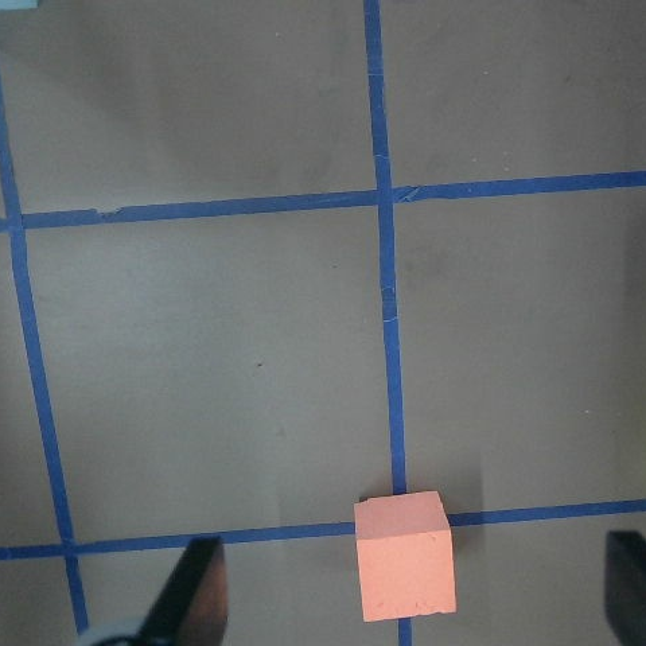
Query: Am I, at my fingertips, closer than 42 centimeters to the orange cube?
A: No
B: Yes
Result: B: Yes
